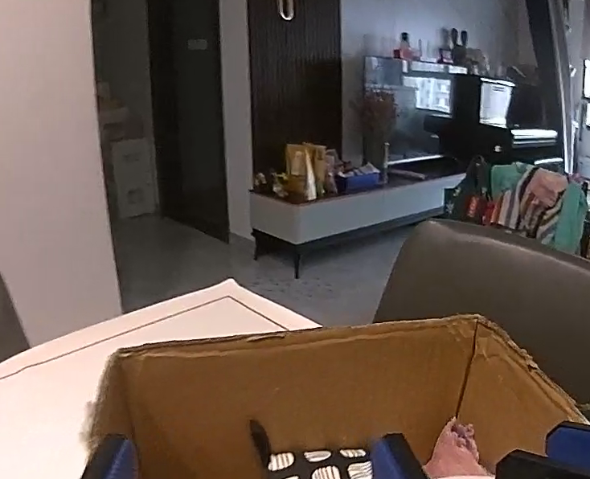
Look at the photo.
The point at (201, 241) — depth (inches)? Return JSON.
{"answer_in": 122.0}
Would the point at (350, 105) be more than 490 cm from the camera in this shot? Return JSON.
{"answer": false}
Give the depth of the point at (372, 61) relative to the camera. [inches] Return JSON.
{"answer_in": 116.4}
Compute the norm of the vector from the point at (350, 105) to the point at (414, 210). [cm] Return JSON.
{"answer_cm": 75.8}
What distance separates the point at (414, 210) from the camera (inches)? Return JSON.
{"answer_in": 118.3}
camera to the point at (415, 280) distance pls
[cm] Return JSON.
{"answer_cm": 58.7}
